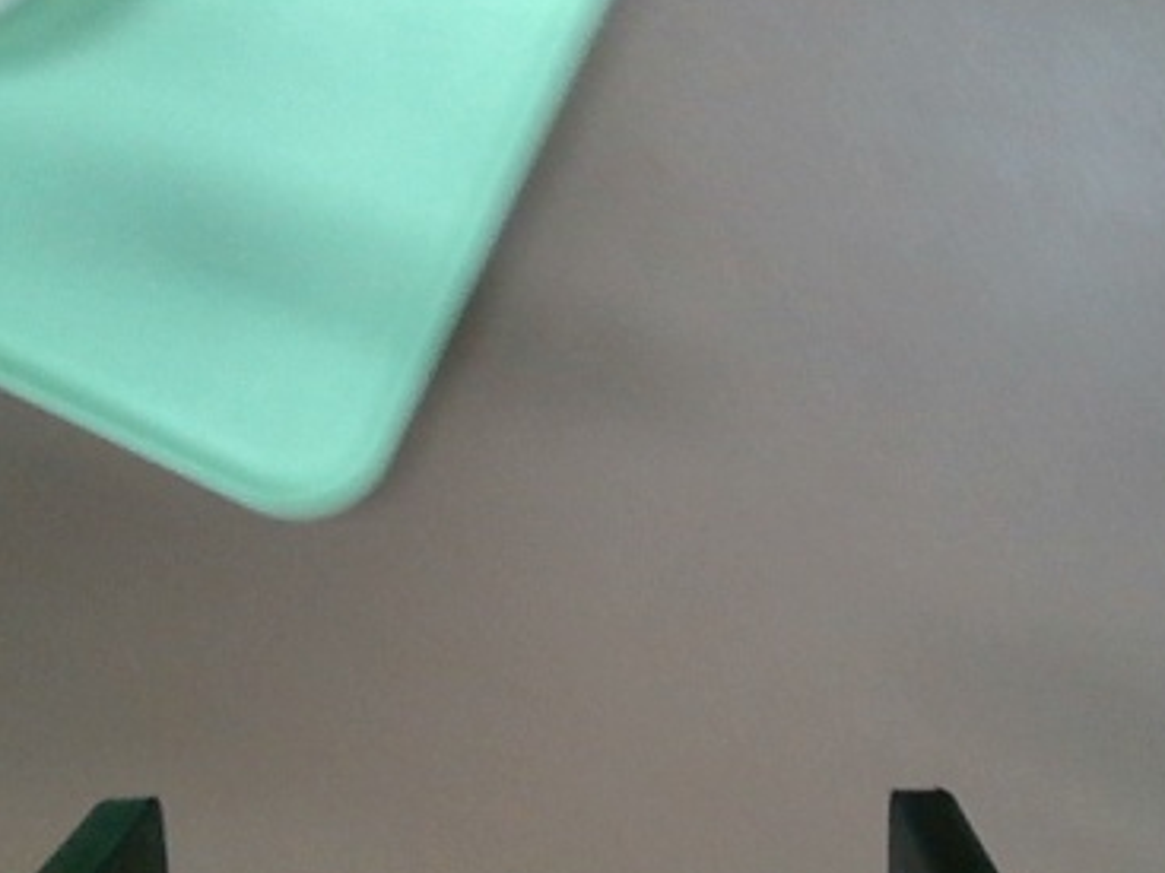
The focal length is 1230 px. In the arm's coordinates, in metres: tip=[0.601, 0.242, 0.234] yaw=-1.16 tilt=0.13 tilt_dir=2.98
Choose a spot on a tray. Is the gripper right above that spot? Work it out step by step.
Tray: at (284, 141)
Where the gripper would land: (619, 394)
Error right in the image ≈ -0.101 m
Error up in the image ≈ 0.080 m
Image right, in the arm's axes = (cos(yaw), sin(yaw)) = (cos(-1.16), sin(-1.16)) = (0.399, -0.917)
Image up, in the arm's axes = (-sin(yaw), cos(yaw)) = (0.917, 0.399)
Move = error right × image right + error up × image up = -0.101 × (0.399, -0.917) + 0.080 × (0.917, 0.399) = (0.033, 0.125) m
Goal = tip + move = (0.601, 0.242) + (0.033, 0.125) = (0.634, 0.367) m
Distance to move = √(0.033² + 0.125²) = 0.129 m
Lined up (within 0.02 m)? 0.129 ≥ 0.02, so no
